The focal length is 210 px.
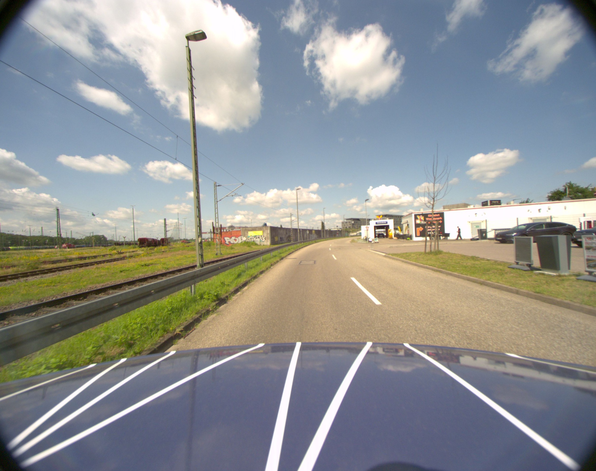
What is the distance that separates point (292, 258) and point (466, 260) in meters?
10.4

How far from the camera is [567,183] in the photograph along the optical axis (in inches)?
2066

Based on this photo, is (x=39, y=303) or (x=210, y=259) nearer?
(x=39, y=303)

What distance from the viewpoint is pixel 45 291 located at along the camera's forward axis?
835 cm

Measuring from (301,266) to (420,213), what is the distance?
27.7m

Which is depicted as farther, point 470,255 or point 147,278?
point 470,255

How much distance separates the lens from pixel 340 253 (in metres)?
19.8

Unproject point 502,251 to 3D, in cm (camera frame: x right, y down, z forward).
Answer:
(1361, 95, 1404)

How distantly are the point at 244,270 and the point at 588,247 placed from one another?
10.4 meters

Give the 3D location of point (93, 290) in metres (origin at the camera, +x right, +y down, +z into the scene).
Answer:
(-8.28, 2.11, 8.43)

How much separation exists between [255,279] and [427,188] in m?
10.9

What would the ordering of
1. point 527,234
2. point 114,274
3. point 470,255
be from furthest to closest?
point 527,234 > point 470,255 > point 114,274

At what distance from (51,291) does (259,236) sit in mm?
35088

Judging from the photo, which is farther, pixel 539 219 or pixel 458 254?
pixel 539 219

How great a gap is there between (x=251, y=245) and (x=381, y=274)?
30984 millimetres

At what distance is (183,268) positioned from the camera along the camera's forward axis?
546 inches

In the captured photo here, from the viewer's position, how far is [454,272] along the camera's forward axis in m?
8.23

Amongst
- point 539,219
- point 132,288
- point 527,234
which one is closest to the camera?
point 132,288

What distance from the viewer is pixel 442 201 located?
11.3 meters

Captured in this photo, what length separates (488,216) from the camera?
29.3 m

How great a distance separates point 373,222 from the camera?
171 ft

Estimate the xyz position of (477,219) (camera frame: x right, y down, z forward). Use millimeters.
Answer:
(25354, -2535, 29715)

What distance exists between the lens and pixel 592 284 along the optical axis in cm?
525
